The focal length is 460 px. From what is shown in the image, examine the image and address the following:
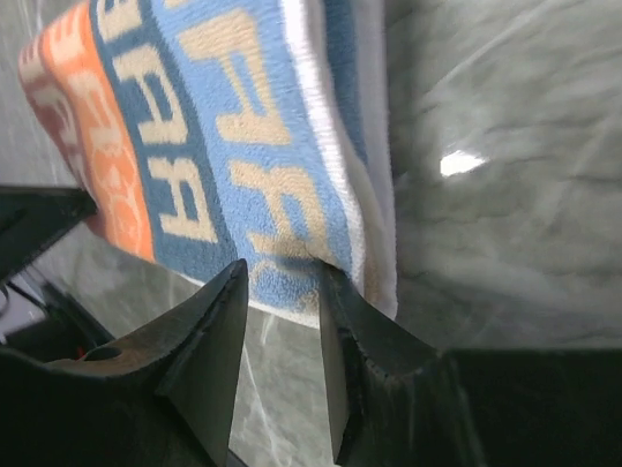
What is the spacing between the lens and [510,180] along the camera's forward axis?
0.337ft

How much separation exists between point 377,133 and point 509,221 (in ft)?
0.123

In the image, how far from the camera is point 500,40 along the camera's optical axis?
0.309 ft

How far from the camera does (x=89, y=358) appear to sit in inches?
2.84

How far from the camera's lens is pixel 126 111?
0.633 feet

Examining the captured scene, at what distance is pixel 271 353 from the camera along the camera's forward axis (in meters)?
0.207

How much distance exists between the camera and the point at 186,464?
7.0 cm

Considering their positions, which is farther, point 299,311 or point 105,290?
point 105,290

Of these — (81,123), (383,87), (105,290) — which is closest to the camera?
(383,87)

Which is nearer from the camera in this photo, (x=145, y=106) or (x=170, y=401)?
(x=170, y=401)

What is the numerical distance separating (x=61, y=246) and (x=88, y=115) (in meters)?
0.272

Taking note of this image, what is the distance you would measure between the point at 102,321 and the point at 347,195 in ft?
1.262

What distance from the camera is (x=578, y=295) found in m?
0.101

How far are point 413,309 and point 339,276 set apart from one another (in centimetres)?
2.7

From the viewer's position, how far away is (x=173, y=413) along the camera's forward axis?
0.063 m

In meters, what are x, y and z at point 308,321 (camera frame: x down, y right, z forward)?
(0.029, -0.001, 0.151)

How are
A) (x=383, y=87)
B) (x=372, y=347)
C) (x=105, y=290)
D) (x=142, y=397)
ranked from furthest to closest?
1. (x=105, y=290)
2. (x=383, y=87)
3. (x=372, y=347)
4. (x=142, y=397)

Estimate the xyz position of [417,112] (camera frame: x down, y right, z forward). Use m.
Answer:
(-0.031, 0.027, 0.114)

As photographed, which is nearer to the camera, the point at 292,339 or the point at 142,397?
the point at 142,397

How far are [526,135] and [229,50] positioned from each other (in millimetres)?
80

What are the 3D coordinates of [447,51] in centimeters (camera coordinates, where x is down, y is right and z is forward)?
(-4.2, 3.1, 10.3)

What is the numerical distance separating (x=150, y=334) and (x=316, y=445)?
0.144m

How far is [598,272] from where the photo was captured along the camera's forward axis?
0.096m
